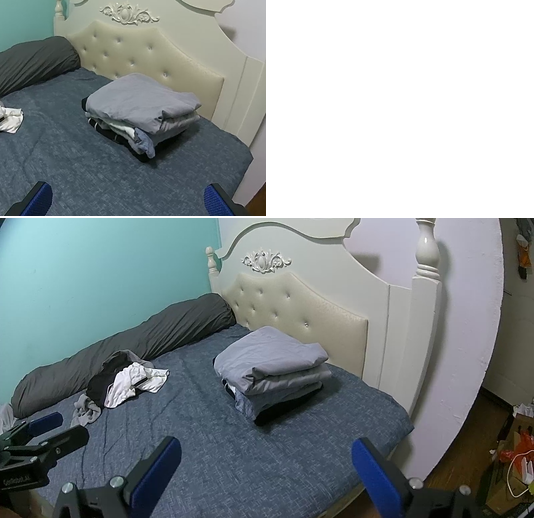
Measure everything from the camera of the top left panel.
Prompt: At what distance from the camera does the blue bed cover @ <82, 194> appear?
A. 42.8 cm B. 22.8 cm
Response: A.

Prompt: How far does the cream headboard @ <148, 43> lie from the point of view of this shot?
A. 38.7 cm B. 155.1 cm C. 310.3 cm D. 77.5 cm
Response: D.

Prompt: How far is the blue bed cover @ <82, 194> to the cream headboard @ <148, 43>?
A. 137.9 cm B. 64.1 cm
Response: B.

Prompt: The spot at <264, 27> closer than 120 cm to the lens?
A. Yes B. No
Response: A.

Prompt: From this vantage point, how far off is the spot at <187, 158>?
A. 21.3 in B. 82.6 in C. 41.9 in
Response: A.

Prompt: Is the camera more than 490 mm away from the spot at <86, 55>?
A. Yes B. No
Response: A.

